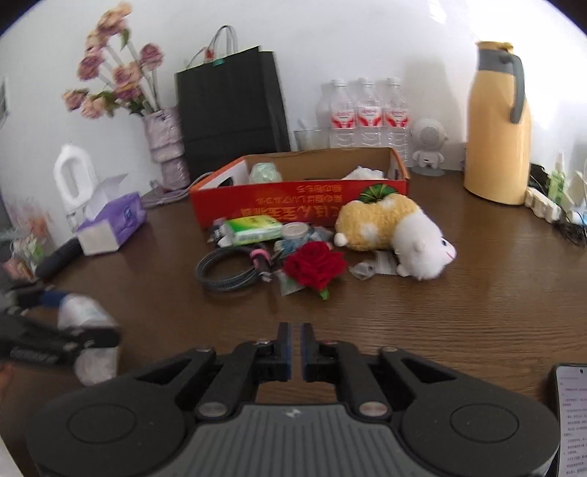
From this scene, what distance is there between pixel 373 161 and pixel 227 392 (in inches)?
21.53

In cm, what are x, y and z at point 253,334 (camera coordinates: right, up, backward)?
(-3.7, -6.3, -23.8)

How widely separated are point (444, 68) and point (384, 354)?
0.698 m

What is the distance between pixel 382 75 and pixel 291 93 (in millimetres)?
232

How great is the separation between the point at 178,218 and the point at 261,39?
0.502 m

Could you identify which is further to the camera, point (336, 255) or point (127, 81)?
point (127, 81)

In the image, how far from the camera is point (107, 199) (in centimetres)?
45.0

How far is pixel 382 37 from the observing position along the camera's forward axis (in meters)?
0.451

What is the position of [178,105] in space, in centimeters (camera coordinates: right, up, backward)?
(-29.9, 40.8, -56.7)

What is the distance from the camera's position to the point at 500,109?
308 millimetres

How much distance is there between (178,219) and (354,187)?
0.352 meters

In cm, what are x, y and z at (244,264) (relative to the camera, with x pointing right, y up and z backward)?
(-6.4, 0.0, -33.8)

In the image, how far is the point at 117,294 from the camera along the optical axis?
32.0 centimetres

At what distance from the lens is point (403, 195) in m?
0.328

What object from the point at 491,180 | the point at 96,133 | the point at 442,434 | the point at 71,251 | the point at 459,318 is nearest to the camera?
the point at 442,434

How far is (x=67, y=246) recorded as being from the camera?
0.439 meters

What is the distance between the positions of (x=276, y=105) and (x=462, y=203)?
46.0cm

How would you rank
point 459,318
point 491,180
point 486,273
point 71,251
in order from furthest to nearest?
1. point 71,251
2. point 491,180
3. point 486,273
4. point 459,318

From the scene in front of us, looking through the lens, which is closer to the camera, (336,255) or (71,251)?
(336,255)

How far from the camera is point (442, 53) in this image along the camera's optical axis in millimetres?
430

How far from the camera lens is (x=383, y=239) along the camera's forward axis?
294mm

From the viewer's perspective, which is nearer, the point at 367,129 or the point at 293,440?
the point at 293,440

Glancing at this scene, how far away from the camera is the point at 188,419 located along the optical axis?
2.03 inches
